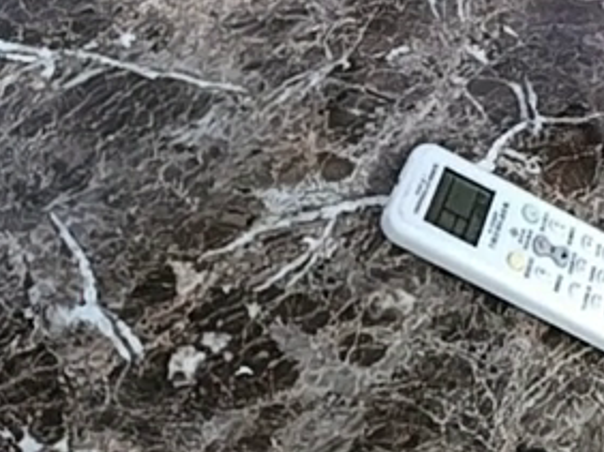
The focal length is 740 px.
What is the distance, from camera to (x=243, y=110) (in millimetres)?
333

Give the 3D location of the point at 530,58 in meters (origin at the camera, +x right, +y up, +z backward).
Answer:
(0.127, 0.087, -0.385)

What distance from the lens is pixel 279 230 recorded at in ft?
1.01

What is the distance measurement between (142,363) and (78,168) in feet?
0.30

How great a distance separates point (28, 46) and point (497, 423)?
27.1 cm

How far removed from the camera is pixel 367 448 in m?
0.28

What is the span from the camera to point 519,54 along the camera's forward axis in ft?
1.27

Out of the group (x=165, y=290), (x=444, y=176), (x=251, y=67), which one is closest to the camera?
(x=165, y=290)

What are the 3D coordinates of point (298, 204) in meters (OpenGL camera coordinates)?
(-0.001, 0.009, -0.317)

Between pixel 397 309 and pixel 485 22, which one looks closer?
pixel 397 309

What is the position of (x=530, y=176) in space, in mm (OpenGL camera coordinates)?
(111, 21, -348)

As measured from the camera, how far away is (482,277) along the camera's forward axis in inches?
11.65

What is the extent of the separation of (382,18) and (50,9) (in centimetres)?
17.3

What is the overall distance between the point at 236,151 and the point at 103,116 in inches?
2.42

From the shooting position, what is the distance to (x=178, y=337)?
0.28 meters

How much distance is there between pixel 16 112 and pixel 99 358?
0.395 ft

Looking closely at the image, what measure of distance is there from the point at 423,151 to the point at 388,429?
0.388 ft

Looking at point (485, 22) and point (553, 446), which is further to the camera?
point (485, 22)

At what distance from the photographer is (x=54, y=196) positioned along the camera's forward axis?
0.968ft

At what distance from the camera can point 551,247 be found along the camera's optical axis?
306mm

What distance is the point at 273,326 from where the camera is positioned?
0.950 ft

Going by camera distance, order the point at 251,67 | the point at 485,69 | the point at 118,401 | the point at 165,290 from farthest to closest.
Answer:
the point at 485,69 → the point at 251,67 → the point at 165,290 → the point at 118,401

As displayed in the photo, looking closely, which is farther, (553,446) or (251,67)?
(251,67)
